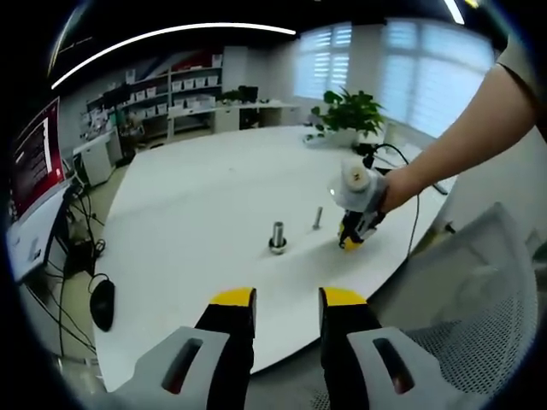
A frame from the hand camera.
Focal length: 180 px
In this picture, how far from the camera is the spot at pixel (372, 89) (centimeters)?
About 209.1 cm
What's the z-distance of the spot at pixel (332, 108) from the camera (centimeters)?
About 88.8 cm
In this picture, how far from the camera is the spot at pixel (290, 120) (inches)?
About 131.2 in
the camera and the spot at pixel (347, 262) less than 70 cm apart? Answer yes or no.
Yes
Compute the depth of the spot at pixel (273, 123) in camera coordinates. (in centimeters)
About 338.7 cm
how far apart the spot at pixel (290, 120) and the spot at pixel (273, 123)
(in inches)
About 13.9 in
